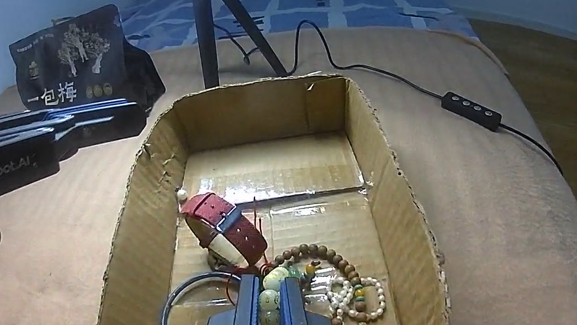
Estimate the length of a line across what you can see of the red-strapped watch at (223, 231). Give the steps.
Real span ≈ 5.8 cm
Opposite edges: (193, 196), (252, 264)
Span in pixels = sqrt((252 - 193)^2 + (264 - 196)^2) = 90 px
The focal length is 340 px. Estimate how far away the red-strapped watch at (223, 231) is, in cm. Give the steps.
Depth = focal length * real span / span in pixels = 340 * 5.8 / 90 = 21.9 cm
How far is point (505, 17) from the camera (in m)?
1.225
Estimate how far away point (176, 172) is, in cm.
29.8
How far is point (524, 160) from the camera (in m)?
0.261
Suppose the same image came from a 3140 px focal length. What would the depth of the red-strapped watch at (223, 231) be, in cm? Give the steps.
Depth = focal length * real span / span in pixels = 3140 * 5.8 / 90 = 202.4 cm
